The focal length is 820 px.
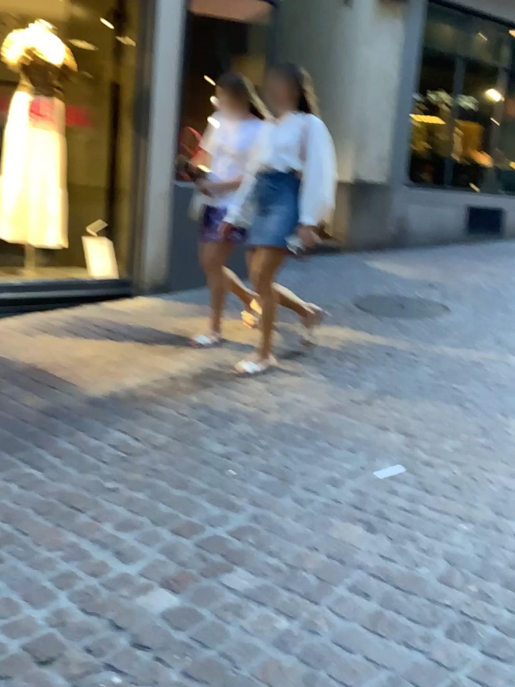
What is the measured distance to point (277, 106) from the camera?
4.28 m

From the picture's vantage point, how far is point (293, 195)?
13.7 ft

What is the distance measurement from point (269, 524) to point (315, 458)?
55cm

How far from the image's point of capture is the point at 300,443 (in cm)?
327

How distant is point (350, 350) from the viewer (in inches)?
180

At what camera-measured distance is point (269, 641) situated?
203cm

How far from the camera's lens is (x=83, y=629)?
81.7 inches

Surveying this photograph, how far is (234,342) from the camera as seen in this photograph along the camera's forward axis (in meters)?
4.67

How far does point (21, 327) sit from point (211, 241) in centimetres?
122

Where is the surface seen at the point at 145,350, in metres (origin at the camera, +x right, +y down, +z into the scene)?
(-0.61, 0.04, 4.50)

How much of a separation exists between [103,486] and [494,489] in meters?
1.35

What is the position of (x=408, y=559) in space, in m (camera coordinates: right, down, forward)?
(0.44, 0.62, 2.41)

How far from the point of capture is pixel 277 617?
6.98ft

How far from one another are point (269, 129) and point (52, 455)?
2.07 metres

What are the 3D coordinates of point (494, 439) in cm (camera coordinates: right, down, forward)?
(95, 39, 332)

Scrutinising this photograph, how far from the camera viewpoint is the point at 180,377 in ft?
13.3
